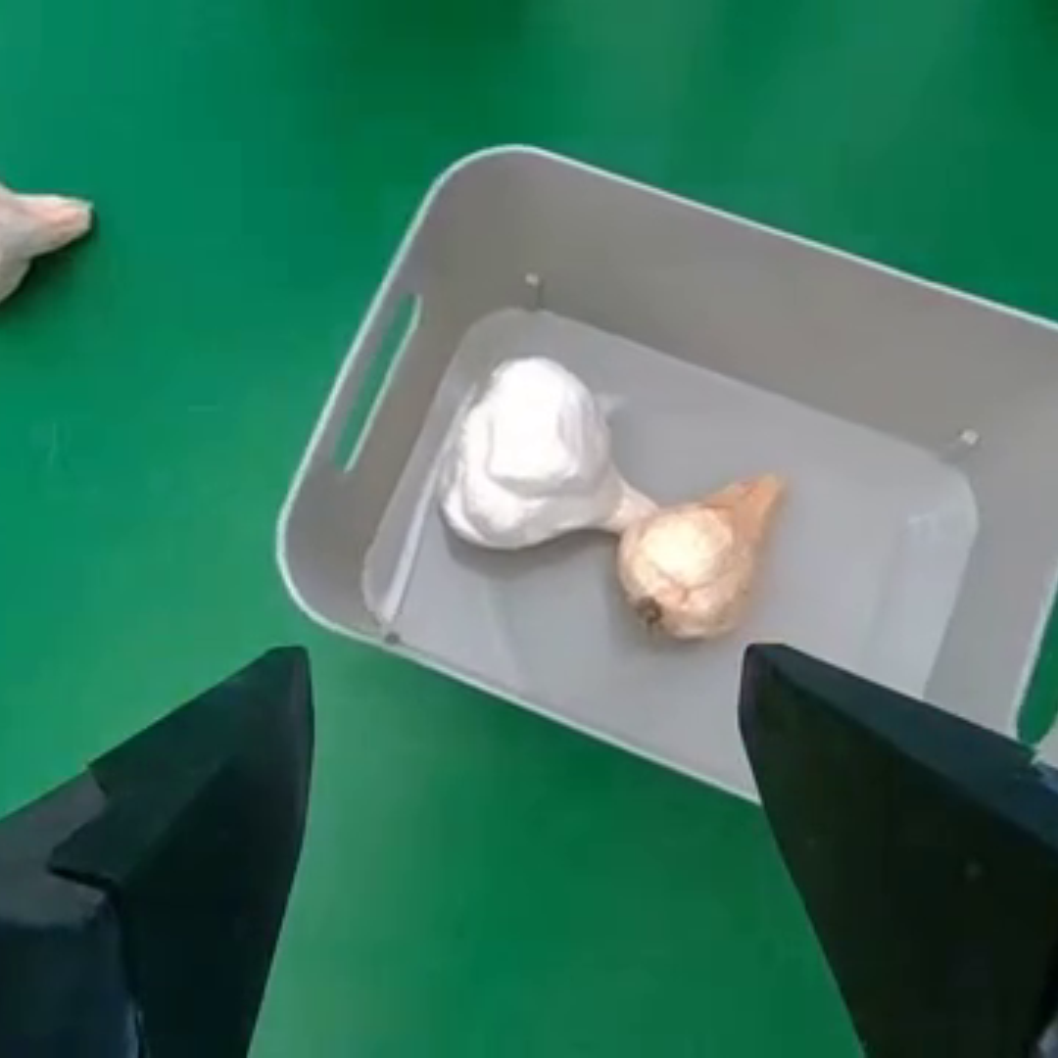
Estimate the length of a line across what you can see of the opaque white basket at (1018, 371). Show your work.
True size ≈ 15.5 cm
Edge pixels: (644, 757), (817, 245)
Size in pixels = √((817 − 644)² + (757 − 245)²) = 540 px
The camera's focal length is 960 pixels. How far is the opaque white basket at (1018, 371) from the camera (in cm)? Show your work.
Distance = focal length × true size / size in pixels = 960 × 15.5 / 540 = 27.6 cm
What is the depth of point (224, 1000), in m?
0.077
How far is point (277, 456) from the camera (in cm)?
32.4
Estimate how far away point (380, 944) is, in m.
0.290
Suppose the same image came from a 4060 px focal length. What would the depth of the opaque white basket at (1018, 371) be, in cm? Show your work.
Distance = focal length × true size / size in pixels = 4060 × 15.5 / 540 = 116.5 cm
